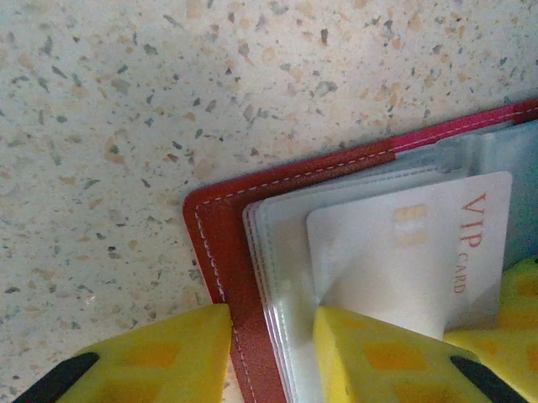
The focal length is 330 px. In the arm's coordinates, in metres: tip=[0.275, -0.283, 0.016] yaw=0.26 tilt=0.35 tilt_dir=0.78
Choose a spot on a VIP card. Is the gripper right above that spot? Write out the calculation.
VIP card: at (420, 252)
Going straight down, the gripper lands at: (273, 321)
Error right in the image: about 0.040 m
Error up in the image: about 0.021 m
Image right, in the arm's axes = (cos(yaw), sin(yaw)) = (cos(0.26), sin(0.26)) = (0.966, 0.257)
Image up, in the arm's axes = (-sin(yaw), cos(yaw)) = (-0.257, 0.966)
Move = error right * image right + error up * image up = 0.040 * (0.966, 0.257) + 0.021 * (-0.257, 0.966) = (0.033, 0.031) m
New position = tip + move = (0.275, -0.283) + (0.033, 0.031) = (0.308, -0.252) m
Distance to move = sqrt(0.033^2 + 0.031^2) = 0.045 m
Lined up (within 0.02 m)? 0.045 >= 0.02, so no
